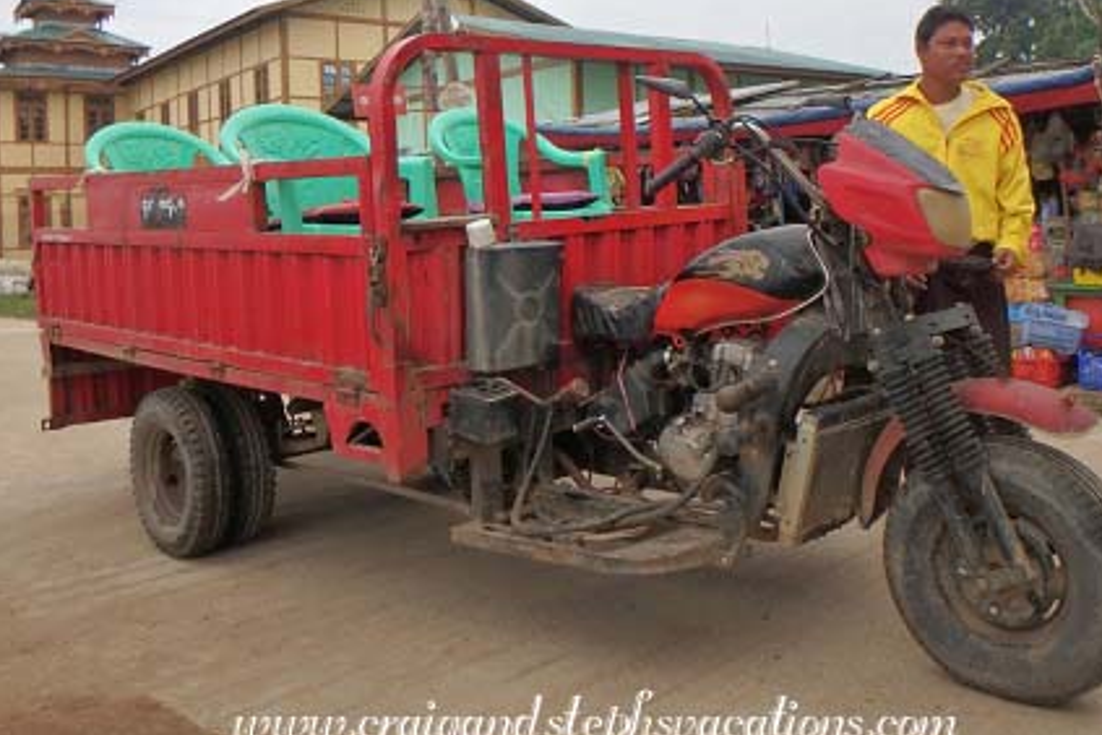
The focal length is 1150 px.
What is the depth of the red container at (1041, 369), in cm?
800.8
